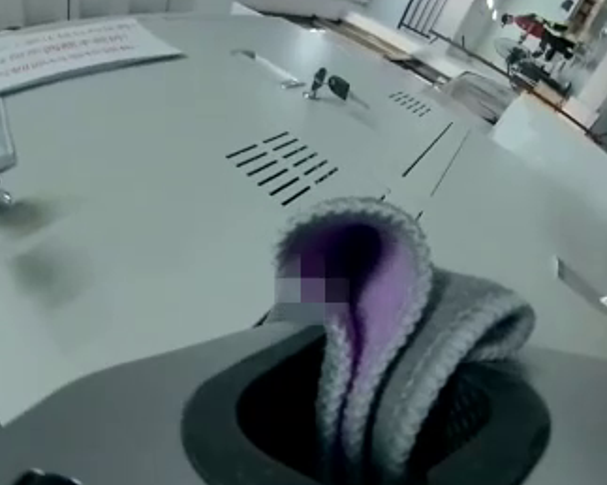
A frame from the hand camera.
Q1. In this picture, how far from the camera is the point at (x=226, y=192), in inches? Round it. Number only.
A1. 7

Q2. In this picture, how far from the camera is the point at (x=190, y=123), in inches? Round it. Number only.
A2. 8

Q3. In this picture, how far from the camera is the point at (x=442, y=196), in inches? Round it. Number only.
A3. 9

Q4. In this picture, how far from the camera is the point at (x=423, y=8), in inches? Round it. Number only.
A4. 163

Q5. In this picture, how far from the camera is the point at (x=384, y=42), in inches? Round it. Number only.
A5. 181

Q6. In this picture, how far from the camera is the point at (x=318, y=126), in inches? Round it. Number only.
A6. 10

